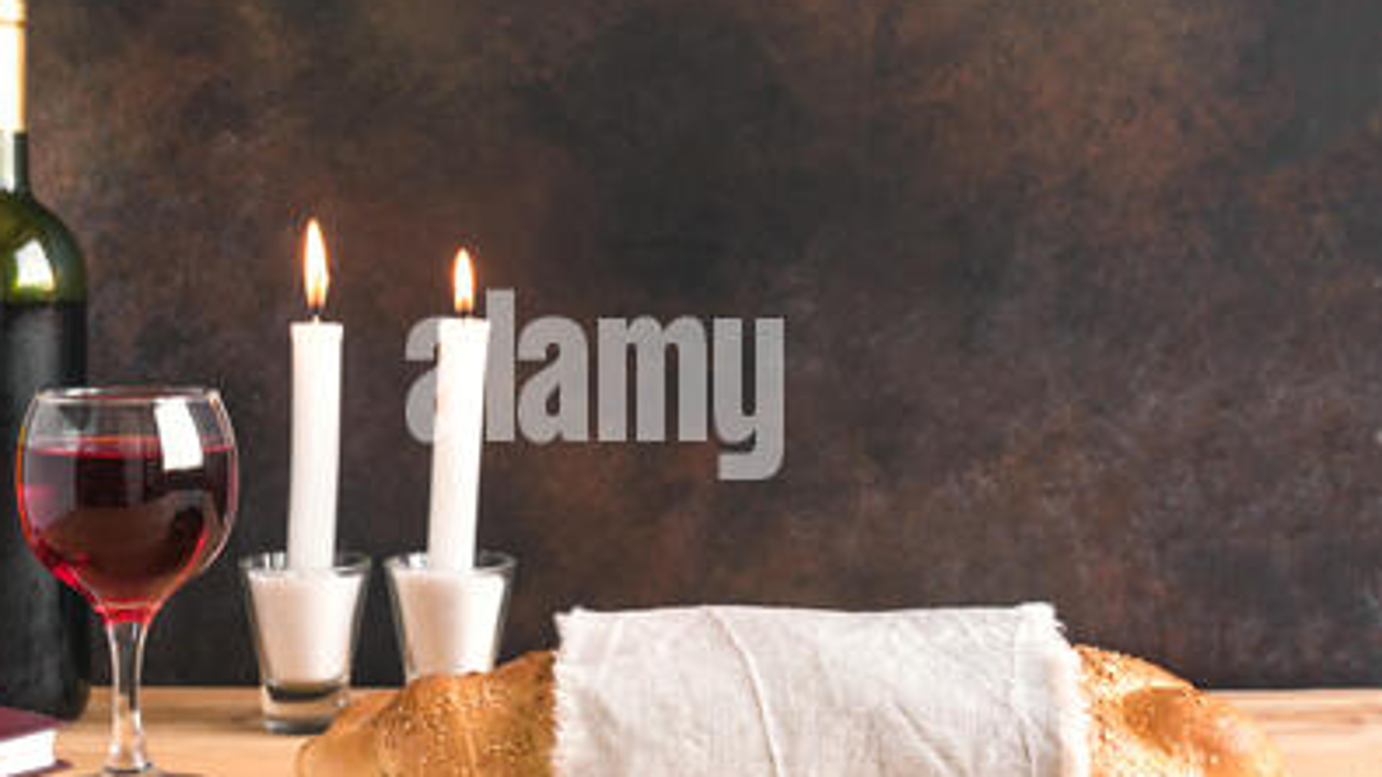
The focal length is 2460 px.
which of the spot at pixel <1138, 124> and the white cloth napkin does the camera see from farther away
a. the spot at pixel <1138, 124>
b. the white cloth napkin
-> a
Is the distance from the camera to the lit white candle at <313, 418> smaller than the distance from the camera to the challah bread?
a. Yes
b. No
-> b
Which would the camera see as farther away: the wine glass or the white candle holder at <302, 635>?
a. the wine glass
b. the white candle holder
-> b
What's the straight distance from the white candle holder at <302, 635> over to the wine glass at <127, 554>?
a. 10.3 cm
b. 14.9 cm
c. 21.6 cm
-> b
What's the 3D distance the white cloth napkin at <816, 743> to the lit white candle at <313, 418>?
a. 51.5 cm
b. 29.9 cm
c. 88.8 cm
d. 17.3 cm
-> b
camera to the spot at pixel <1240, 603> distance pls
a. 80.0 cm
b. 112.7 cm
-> b
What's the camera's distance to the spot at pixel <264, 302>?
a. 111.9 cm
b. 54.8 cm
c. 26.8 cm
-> a
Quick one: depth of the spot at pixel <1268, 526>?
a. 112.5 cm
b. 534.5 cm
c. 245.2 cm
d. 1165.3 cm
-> a
